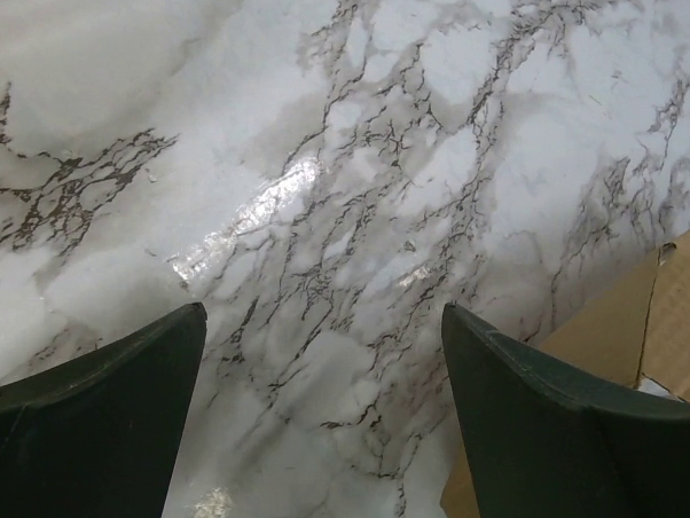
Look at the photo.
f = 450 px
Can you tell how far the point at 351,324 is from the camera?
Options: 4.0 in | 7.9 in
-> 7.9 in
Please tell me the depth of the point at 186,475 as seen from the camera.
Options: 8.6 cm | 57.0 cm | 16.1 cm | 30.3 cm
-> 16.1 cm
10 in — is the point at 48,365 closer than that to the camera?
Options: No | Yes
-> Yes
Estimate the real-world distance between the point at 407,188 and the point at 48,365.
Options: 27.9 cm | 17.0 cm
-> 17.0 cm
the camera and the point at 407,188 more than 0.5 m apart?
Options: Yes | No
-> No
